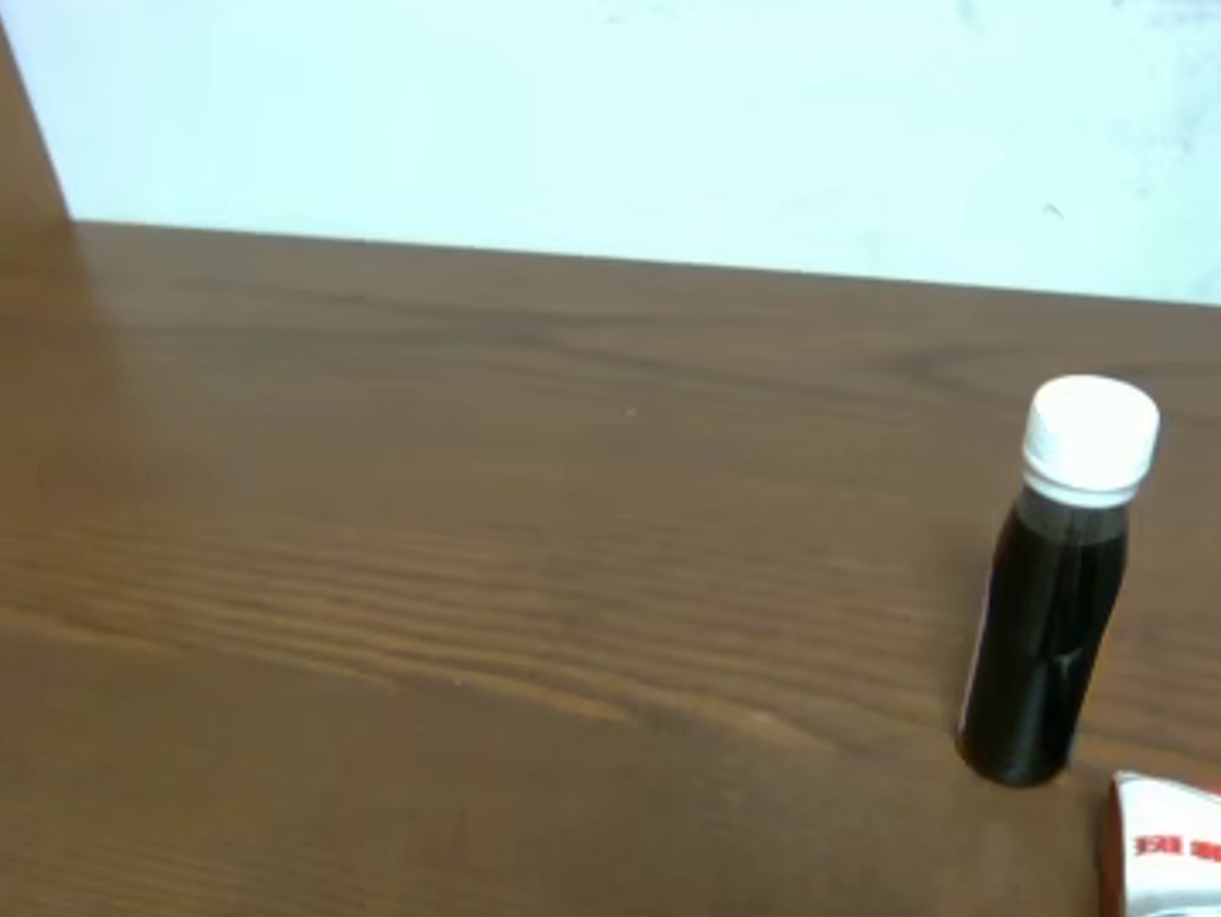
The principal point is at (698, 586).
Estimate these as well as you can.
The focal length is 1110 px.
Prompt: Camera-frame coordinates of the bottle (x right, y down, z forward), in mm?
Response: 88, -37, 251

